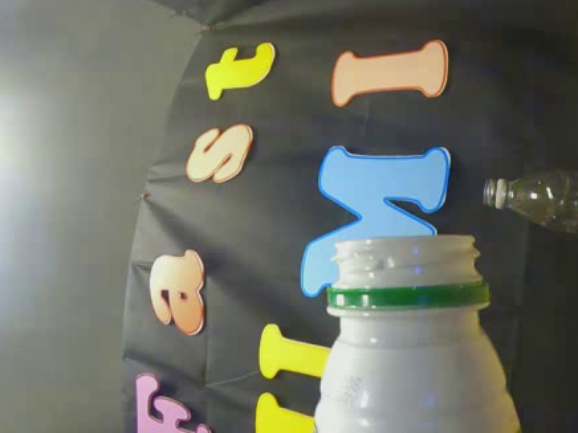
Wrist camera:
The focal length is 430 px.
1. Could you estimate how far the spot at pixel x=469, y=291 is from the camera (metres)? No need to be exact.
approx. 0.09 metres
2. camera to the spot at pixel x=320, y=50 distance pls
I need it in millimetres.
approx. 952 millimetres
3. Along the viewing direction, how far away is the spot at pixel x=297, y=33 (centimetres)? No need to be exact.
approx. 100 centimetres
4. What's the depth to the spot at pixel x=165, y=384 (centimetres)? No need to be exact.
approx. 102 centimetres
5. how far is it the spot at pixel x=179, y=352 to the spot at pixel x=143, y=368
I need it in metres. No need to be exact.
approx. 0.17 metres
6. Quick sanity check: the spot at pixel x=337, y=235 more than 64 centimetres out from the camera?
yes
